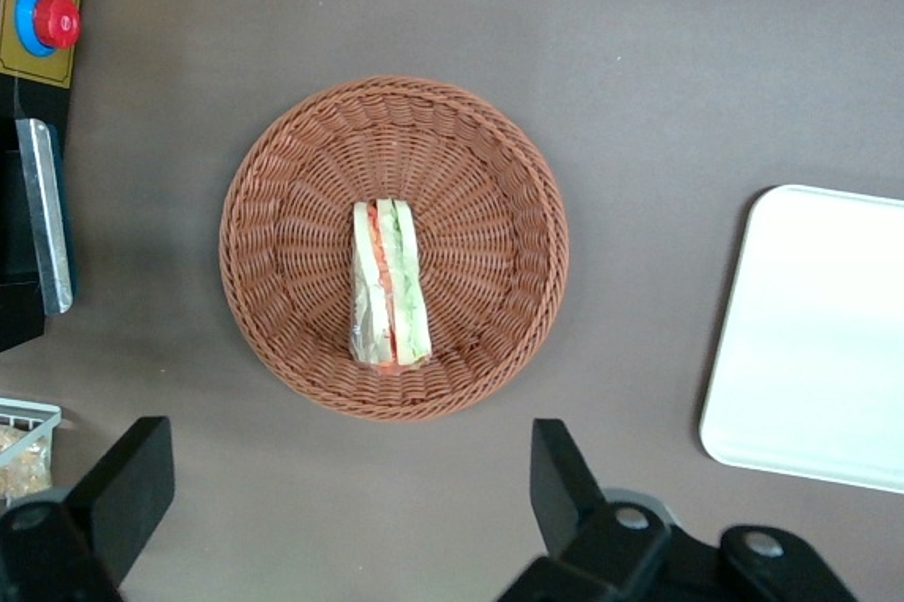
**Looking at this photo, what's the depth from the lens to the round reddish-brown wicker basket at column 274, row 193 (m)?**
about 0.55 meters

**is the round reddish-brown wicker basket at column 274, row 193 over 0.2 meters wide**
yes

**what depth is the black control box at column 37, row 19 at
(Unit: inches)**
about 19 inches

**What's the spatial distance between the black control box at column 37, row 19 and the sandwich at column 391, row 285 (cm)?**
about 34 centimeters

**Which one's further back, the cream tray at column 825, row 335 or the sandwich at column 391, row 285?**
the cream tray

